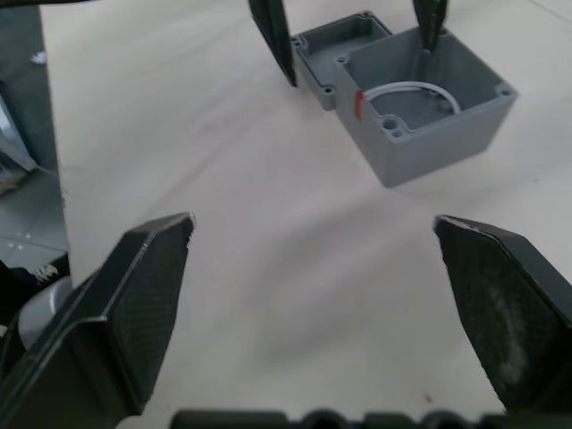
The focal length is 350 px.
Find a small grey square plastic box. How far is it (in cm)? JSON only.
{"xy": [407, 133], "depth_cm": 17.1}
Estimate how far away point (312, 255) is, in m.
0.186
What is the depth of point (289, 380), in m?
0.157
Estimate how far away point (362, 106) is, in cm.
19.5
